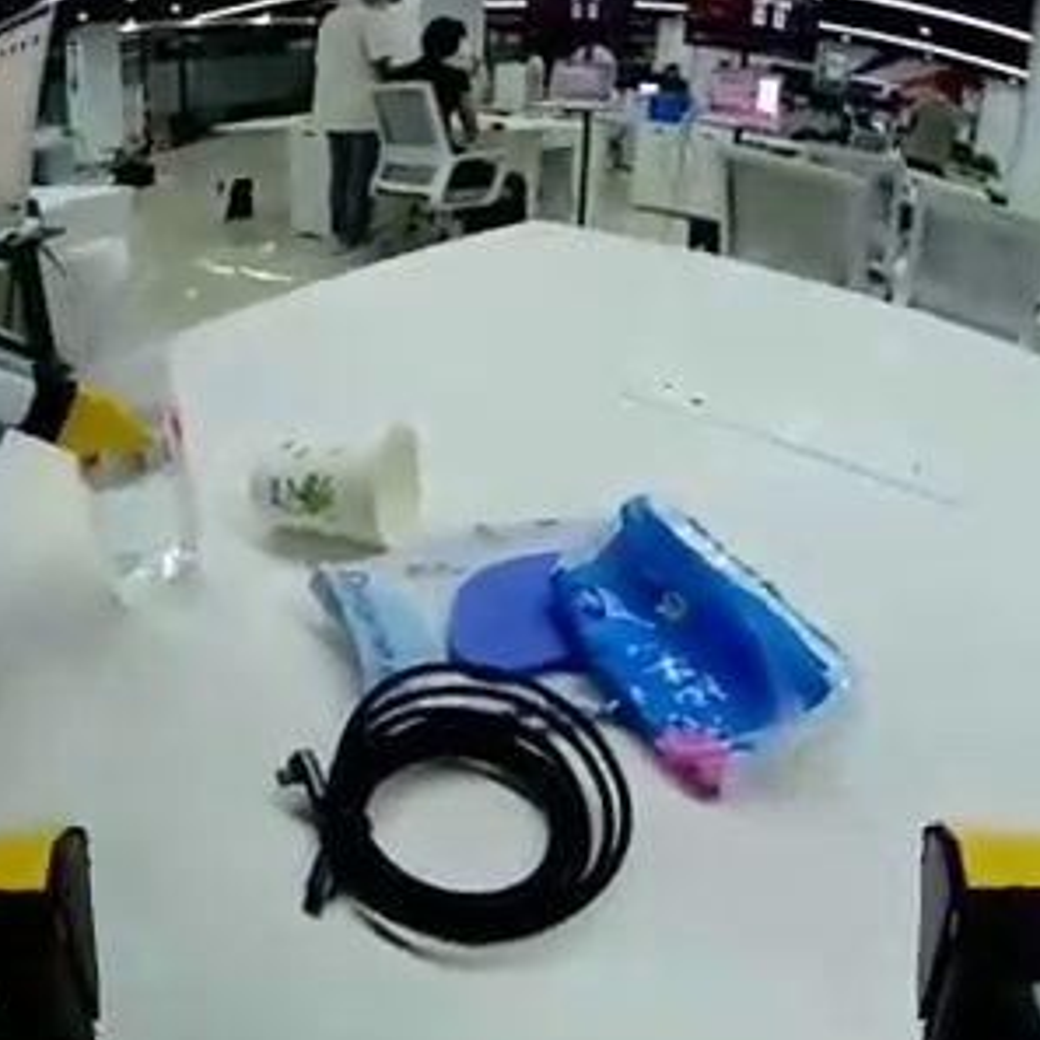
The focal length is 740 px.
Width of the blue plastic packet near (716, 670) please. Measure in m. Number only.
0.084
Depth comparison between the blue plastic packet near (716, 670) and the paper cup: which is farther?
paper cup
